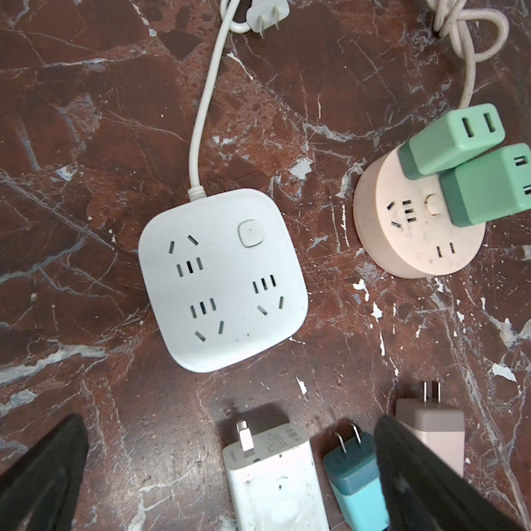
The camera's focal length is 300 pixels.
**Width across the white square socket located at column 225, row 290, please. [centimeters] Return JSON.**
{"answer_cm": 9.7}

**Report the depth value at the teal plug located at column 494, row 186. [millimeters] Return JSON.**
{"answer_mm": 197}

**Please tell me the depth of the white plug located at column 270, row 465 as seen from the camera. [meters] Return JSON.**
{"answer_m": 0.179}

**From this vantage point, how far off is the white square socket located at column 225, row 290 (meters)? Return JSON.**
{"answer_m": 0.187}

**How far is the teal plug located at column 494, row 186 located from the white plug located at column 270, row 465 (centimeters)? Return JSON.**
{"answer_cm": 22.1}

